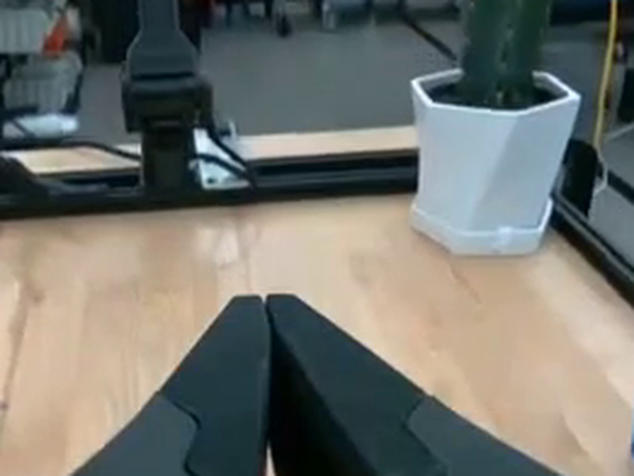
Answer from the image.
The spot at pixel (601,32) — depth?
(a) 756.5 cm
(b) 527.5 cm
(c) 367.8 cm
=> (c)
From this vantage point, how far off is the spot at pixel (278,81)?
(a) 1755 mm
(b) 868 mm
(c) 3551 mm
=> (c)
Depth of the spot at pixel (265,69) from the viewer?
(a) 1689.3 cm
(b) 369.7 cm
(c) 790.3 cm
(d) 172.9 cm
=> (b)
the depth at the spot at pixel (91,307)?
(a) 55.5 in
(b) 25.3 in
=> (b)
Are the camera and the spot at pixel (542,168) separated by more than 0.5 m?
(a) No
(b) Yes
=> (b)
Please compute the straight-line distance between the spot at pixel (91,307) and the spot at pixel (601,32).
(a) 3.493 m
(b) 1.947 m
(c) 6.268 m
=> (a)
